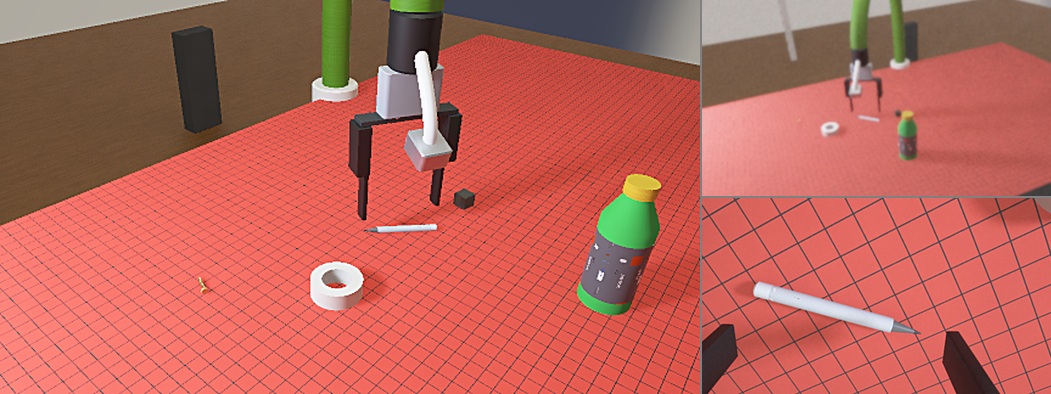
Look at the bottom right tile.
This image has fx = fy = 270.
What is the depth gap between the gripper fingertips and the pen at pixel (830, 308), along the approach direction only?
Depth-wise, along the approach, the pen at pixel (830, 308) lies in front of the fingers by 2.4 cm.

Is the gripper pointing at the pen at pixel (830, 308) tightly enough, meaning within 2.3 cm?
yes

